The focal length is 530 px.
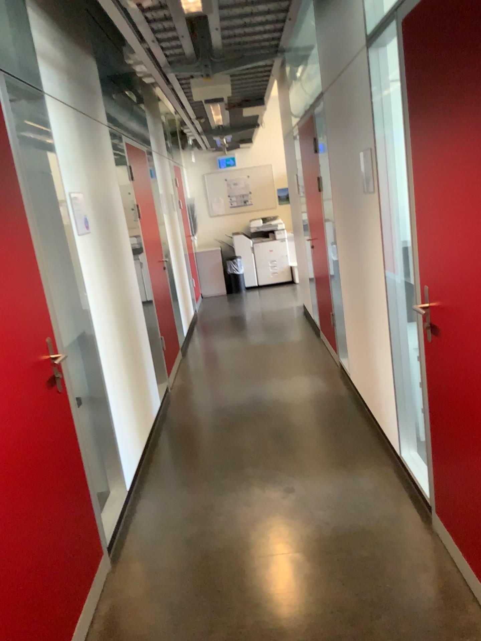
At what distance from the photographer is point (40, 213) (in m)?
2.40

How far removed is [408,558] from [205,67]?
2.70 m

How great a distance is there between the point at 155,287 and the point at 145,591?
2.75 metres

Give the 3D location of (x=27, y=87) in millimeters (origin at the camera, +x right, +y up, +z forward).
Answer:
(-911, 972, 2283)

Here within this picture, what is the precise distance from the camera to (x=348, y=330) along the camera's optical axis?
12.5ft

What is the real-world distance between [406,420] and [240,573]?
1.07 m

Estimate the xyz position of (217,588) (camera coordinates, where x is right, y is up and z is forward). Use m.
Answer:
(-0.09, -1.15, 2.21)

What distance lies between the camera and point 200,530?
2609mm

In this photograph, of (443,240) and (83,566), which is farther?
(83,566)

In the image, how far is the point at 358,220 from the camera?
121 inches

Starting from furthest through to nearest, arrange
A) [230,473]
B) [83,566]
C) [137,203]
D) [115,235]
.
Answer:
[137,203] → [115,235] → [230,473] → [83,566]

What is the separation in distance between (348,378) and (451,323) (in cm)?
229

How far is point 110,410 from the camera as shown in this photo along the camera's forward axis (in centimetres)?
287

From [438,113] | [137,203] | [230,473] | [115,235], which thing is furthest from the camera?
[137,203]

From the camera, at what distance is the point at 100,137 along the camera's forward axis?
332cm

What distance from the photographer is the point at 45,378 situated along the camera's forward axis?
1999 mm

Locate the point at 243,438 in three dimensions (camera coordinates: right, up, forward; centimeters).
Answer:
(2, -83, 354)

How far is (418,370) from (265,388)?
2.31 meters

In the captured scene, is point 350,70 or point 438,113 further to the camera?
point 350,70

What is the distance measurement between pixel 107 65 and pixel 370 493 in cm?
329

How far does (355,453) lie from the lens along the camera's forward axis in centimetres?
311

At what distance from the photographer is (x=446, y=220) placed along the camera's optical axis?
176 cm
